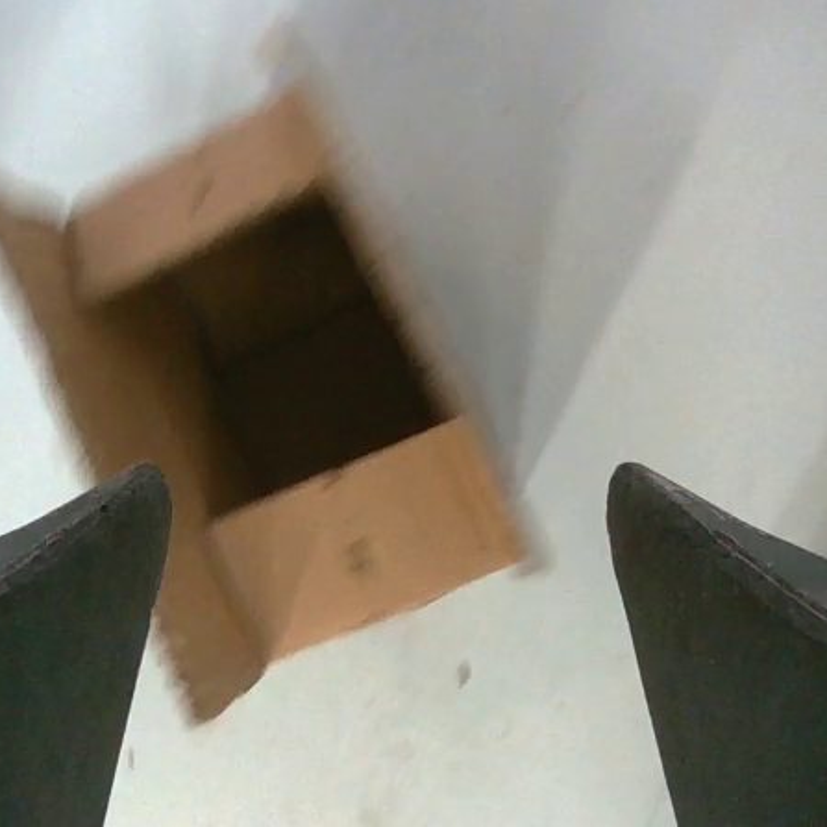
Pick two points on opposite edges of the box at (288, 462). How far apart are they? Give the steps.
True size: about 15.2 cm
Edge pixels: (159, 164), (359, 625)
Size in pixels = sqrt((359 - 159)^2 + (625 - 164)^2) = 503 px
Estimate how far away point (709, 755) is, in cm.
10.1
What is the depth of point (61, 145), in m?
0.407
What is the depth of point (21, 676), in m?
0.091
